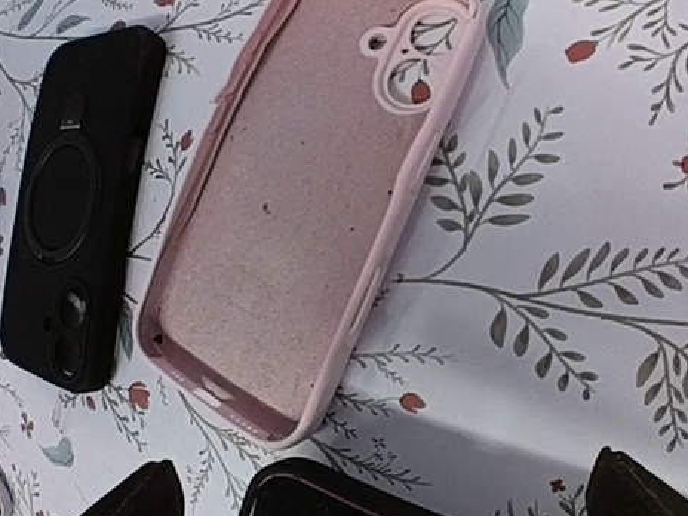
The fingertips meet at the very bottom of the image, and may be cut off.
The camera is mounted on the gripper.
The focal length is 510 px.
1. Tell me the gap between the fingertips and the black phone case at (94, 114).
177 millimeters.
